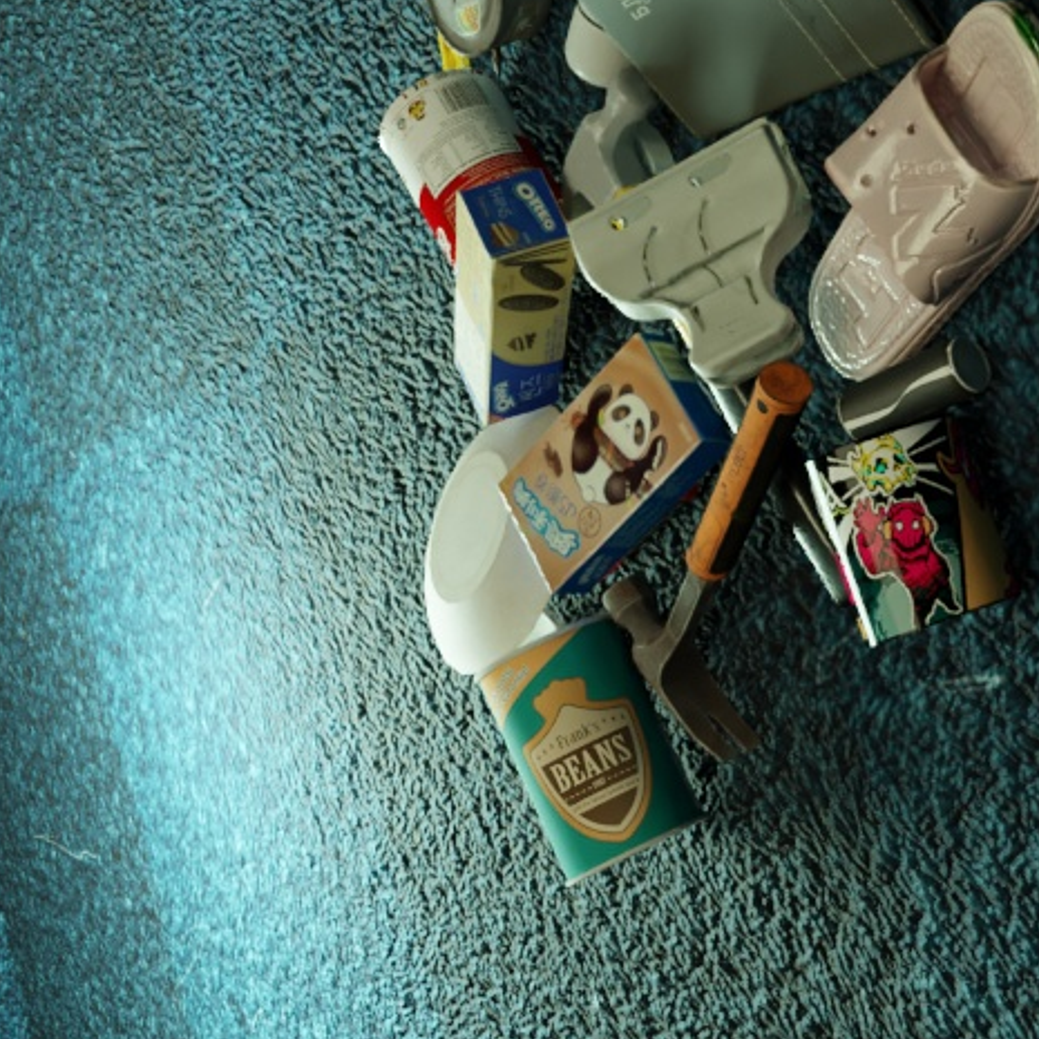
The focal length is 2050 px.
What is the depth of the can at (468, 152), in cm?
131.8
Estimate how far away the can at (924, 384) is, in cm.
104.8
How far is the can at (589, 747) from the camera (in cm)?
130.9
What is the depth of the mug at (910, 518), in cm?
105.7
